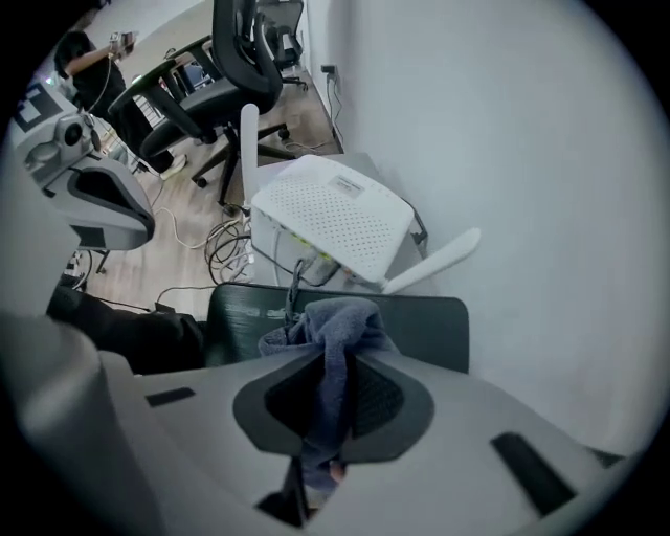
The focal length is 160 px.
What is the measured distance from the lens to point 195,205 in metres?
0.708

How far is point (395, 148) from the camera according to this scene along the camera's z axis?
26.7 cm

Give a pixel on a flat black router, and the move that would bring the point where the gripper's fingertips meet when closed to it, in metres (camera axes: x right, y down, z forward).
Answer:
(425, 327), offset (0.085, 0.002, 0.019)

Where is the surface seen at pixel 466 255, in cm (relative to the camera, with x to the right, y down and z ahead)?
(6.1, -0.5, 6.3)

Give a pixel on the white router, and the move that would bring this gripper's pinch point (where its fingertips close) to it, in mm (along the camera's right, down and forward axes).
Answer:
(333,215), offset (2, -109, 61)

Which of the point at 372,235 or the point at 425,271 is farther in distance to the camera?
the point at 372,235

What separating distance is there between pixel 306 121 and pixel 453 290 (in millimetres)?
1424

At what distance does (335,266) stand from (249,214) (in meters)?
0.478

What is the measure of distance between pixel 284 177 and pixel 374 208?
122mm

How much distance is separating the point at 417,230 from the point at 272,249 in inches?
9.00

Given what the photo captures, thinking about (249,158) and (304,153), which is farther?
(304,153)

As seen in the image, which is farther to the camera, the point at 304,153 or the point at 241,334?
the point at 304,153

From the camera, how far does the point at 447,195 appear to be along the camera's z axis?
0.593ft

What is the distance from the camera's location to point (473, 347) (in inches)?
6.52

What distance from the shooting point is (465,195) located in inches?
5.95

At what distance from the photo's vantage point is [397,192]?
31.3cm

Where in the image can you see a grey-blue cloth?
[338,320]

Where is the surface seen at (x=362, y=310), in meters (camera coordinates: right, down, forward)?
(0.016, 0.028, 0.098)

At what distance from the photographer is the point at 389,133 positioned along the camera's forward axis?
265mm

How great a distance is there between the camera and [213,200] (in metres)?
0.712
